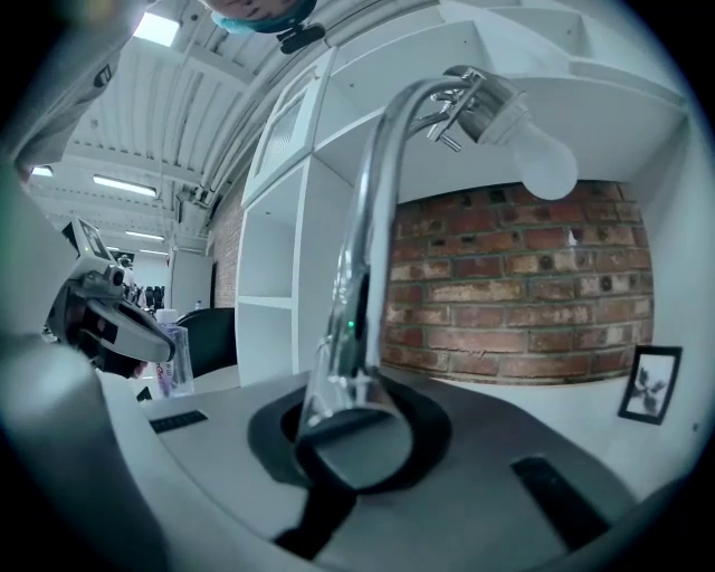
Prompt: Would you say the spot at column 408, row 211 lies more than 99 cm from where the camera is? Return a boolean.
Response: false

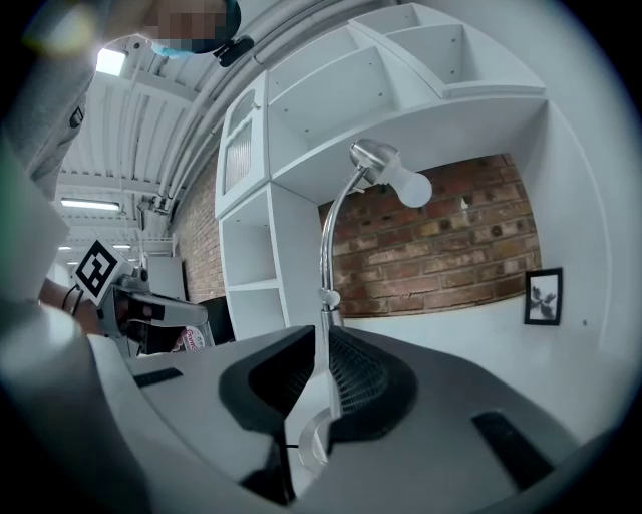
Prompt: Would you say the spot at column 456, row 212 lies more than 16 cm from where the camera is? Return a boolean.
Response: true

